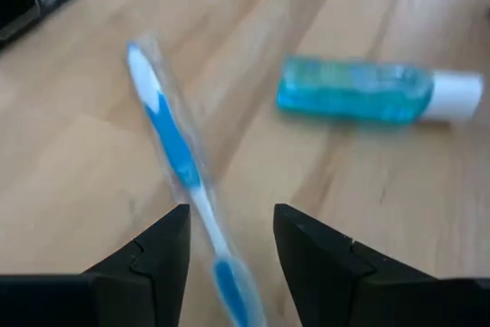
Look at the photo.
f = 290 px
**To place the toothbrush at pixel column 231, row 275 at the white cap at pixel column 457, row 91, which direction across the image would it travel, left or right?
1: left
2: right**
2

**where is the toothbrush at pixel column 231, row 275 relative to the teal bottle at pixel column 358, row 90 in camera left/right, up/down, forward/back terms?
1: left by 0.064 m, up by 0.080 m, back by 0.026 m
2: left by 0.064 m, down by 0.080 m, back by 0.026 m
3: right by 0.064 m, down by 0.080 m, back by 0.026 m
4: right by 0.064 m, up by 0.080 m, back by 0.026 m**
2

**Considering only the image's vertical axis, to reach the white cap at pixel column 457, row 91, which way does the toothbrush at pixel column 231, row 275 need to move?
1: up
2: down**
1

